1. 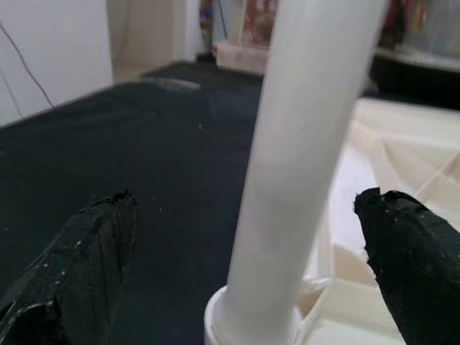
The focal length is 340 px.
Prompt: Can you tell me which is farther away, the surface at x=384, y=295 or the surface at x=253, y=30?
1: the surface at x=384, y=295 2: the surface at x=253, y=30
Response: 2: the surface at x=253, y=30

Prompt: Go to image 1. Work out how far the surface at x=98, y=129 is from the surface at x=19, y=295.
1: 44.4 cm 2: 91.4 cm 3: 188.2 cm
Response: 1: 44.4 cm

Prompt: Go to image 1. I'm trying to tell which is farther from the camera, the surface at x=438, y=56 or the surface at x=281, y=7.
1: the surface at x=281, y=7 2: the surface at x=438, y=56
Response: 2: the surface at x=438, y=56

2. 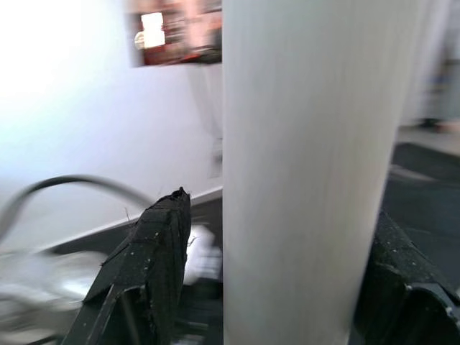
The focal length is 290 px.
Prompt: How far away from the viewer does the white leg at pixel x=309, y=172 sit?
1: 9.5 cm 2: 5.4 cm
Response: 2: 5.4 cm

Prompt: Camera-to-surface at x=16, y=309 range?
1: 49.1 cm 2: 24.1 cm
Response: 2: 24.1 cm

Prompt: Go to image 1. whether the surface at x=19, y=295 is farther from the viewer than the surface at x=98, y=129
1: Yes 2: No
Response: 2: No

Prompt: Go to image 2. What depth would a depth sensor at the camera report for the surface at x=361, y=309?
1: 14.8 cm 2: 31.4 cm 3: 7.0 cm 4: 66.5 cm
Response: 3: 7.0 cm

